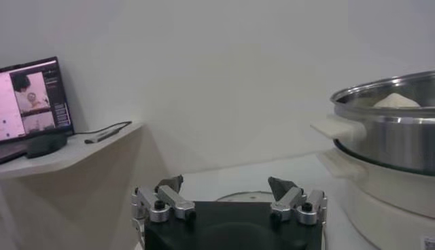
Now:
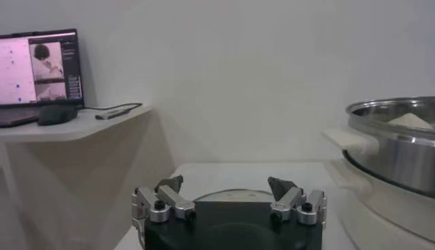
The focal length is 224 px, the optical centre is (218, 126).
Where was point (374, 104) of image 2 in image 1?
[357, 89]
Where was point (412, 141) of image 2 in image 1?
[398, 121]
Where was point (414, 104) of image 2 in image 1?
[396, 84]
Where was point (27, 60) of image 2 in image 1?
[11, 94]
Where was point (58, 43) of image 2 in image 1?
[40, 73]
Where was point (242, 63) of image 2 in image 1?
[225, 68]
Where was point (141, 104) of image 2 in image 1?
[131, 122]
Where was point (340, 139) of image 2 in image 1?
[327, 129]
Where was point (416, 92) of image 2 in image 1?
[398, 72]
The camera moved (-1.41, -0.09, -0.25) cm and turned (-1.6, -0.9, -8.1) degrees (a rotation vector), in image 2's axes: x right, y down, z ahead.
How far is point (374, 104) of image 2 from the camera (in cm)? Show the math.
Same point in image 1: (357, 89)
Lens distortion: small
Without the rotation = (357, 89) rotated by (1.6, 0.9, 8.1) degrees = (367, 103)
Disparity in x = 367 - 374 = -7 px, too small to triangulate
Depth by eye ≈ 41.1 cm
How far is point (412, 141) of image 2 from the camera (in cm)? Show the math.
Same point in image 1: (398, 121)
Lens distortion: small
Without the rotation = (398, 121) rotated by (1.6, 0.9, 8.1) degrees = (403, 141)
Disparity in x = 403 - 412 = -9 px, too small to triangulate
Depth by eye ≈ 24.7 cm
